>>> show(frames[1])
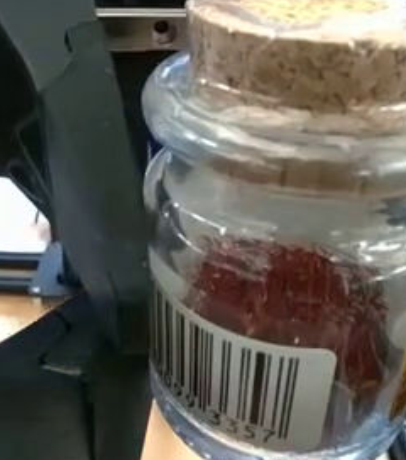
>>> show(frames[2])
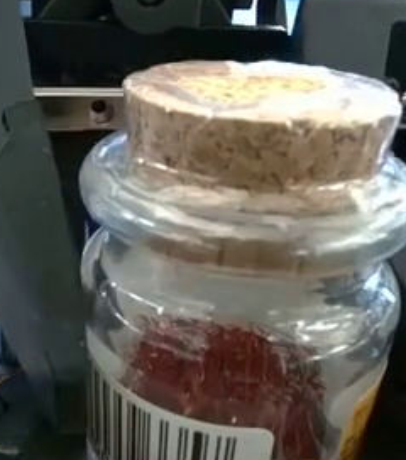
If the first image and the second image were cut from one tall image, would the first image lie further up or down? down
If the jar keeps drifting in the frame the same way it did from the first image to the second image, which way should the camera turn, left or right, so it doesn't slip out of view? left
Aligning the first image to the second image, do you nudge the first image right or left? left
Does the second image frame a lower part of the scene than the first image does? no
